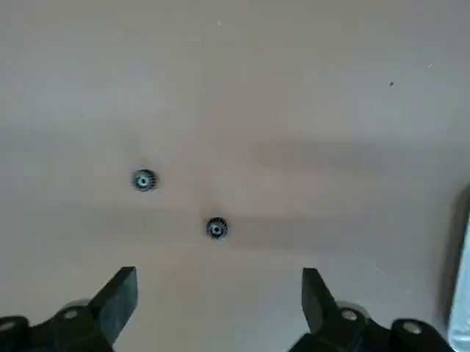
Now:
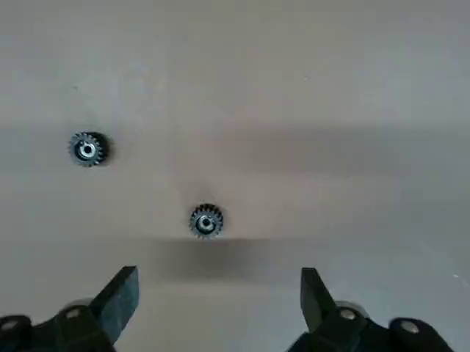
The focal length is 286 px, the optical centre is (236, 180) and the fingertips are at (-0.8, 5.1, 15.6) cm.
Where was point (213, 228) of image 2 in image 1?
[221, 233]
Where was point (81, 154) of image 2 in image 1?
[139, 184]
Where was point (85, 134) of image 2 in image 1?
[141, 171]
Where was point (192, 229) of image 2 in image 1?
[207, 234]
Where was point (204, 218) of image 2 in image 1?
[215, 227]
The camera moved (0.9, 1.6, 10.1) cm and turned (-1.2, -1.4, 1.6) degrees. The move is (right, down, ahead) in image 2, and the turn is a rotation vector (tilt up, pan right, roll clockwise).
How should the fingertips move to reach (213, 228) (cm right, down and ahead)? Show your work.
Match in image 1: (221, 233)
Lens distortion: small, but the parallax is too slight for a reliable depth
Estimated depth ≈ 18.6 cm
Right of the camera = (x - centre x) * depth / focal length = (213 - 236) * 18.6 / 286 = -1.5 cm
Down from the camera = (y - centre y) * depth / focal length = (228 - 180) * 18.6 / 286 = 3.1 cm
From the fingertips = (right, down, depth) - fingertips = (-1.5, 3.1, 18.6) - (-0.8, 5.1, 15.6) = (-0.7, -2.0, 3.0) cm
If I closed now, would that point be between the fingertips? no
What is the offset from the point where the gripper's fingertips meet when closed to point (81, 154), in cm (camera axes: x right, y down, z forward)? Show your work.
Match in image 1: (139, 184)
Lens distortion: small
Corrected for the turn = (139, 184) rotated by (1.2, 1.4, -1.6) degrees = (147, 181)
Shift in x = 147 - 81 = 66 px
Pixels from centre = 147 - 236 = -89 px
Depth = (focal length * move right - pixels from centre * move ahead) / shift = (286 * 0.9 - (-89) * 10.1) / 66 = (257.4 - (-898.9)) / 66 = 1156.3 / 66 = 17.5 cm
Right of the camera = (x - centre x) * depth / focal length = (81 - 236) * 17.5 / 286 = -9.5 cm
Down from the camera = (y - centre y) * depth / focal length = (154 - 180) * 17.5 / 286 = -1.6 cm
From the fingertips = (right, down, depth) - fingertips = (-9.5, -1.6, 17.5) - (-0.8, 5.1, 15.6) = (-8.7, -6.7, 1.9) cm
If I closed now, would that point be between the fingertips? no
